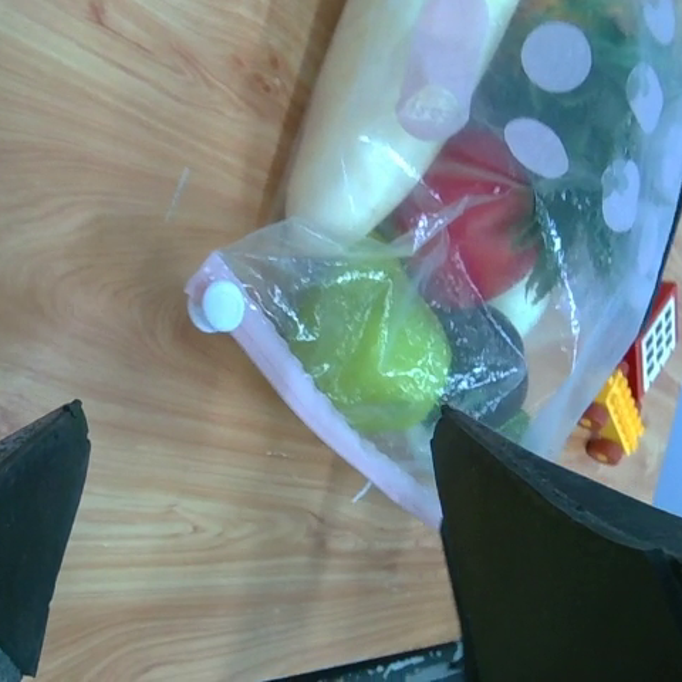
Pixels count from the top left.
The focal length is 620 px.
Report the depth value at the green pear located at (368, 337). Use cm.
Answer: 23
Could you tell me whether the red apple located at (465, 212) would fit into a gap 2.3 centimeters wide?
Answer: No
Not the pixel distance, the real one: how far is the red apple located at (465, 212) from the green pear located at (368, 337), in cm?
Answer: 7
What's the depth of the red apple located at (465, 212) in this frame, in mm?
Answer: 246
